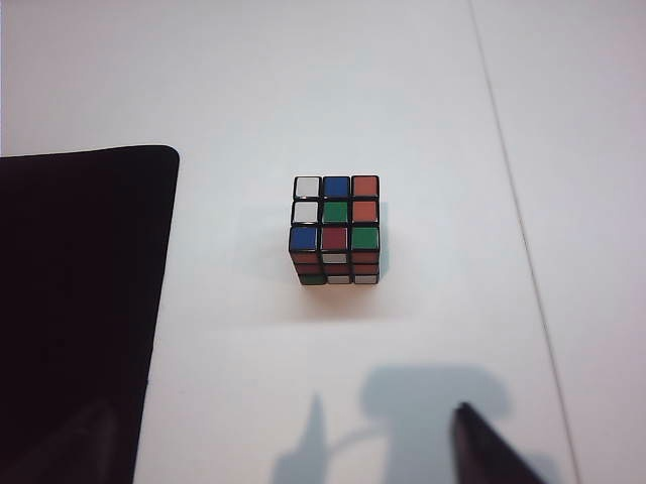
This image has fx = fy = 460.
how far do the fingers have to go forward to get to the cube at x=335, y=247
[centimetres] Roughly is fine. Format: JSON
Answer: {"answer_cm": 18}
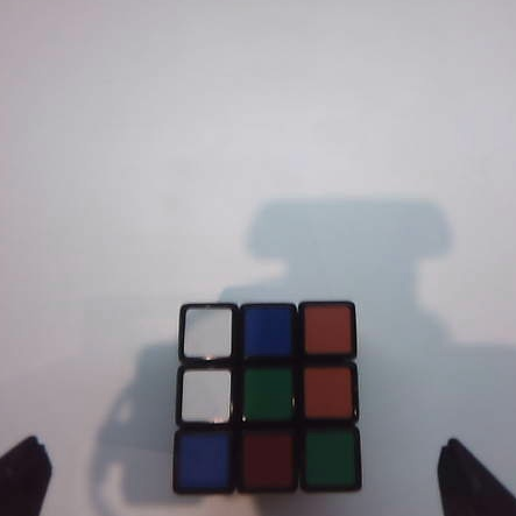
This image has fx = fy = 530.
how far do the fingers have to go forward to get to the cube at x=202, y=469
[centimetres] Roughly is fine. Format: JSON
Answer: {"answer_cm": 4}
